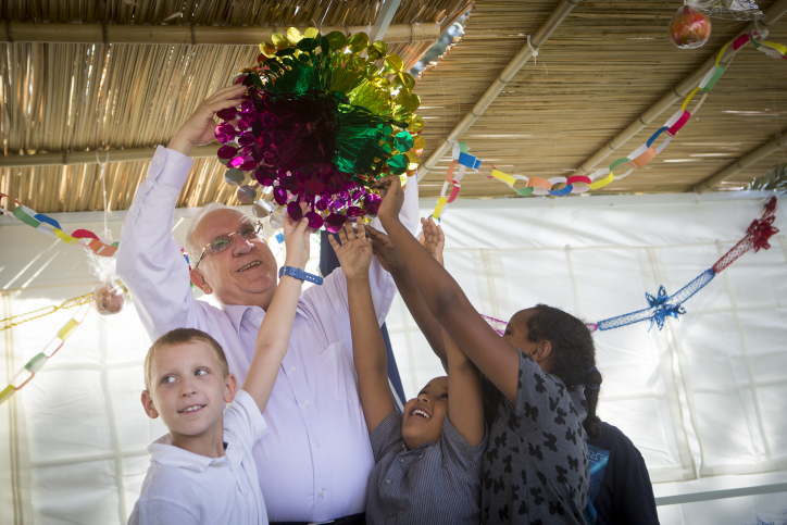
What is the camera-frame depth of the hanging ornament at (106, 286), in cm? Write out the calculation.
Edges: (103, 256), (110, 315)
True span parallel to the image plane ≈ 32.9 cm
Apparent span = √((110 - 103)² + (315 - 256)²) = 59 px
Focal length ≈ 580 px
Depth = focal length · true span / apparent span = 580 · 32.9 / 59 = 323.4 cm
